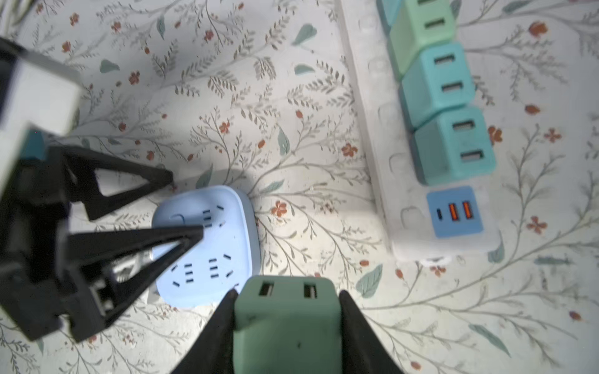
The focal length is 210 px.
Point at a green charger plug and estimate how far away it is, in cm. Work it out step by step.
Position in the image: (288, 309)
Edges: (235, 324), (340, 324)
Span in the image = 340 − 235 = 105 px
Actual span ≈ 3.8 cm
Depth = focal length × actual span ÷ span in the image = 210 × 3.8 ÷ 105 = 7.6 cm
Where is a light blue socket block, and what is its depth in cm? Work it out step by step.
Position in the image: (429, 75)
Edges: (424, 50), (442, 110)
Span in the image = √((442 − 424)² + (110 − 50)²) = 63 px
Actual span ≈ 4.0 cm
Depth = focal length × actual span ÷ span in the image = 210 × 4.0 ÷ 63 = 13.3 cm
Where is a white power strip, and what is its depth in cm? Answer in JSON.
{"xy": [400, 194], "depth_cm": 17.1}
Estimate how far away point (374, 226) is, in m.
0.200
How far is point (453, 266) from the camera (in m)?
0.185
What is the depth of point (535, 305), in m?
0.172
